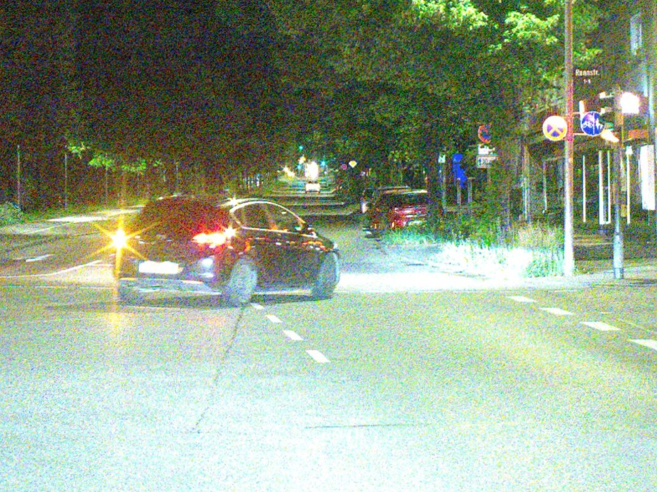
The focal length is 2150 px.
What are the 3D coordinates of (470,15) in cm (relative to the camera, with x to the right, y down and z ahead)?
(255, -412, 3860)

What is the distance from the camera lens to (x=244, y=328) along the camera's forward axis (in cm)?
2365

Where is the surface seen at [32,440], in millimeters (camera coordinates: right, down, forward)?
(-1753, 1149, 12705)

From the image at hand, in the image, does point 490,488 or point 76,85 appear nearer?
point 490,488

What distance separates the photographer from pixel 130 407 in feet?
48.5

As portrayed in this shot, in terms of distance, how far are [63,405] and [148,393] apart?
4.03 feet

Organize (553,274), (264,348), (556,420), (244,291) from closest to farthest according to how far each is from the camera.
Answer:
1. (556,420)
2. (264,348)
3. (244,291)
4. (553,274)

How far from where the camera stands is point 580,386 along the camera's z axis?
16.9m

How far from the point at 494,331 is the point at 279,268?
5563mm

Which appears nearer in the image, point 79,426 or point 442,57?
point 79,426

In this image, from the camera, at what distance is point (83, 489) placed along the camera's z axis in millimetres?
10587

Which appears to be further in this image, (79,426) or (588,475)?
(79,426)

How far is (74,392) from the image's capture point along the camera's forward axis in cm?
1582

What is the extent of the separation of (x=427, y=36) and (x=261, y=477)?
29354mm

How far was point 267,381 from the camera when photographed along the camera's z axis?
16917 mm

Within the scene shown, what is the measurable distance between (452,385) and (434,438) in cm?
386

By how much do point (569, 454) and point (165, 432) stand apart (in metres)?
2.51

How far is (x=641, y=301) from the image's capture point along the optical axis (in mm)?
29551

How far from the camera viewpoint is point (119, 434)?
42.9 ft

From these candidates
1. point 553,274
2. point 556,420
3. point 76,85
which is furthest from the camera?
point 76,85

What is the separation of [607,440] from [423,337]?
9544 millimetres

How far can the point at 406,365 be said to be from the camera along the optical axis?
62.0 ft

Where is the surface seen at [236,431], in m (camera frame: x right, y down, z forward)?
(-0.57, 1.14, 13.27)
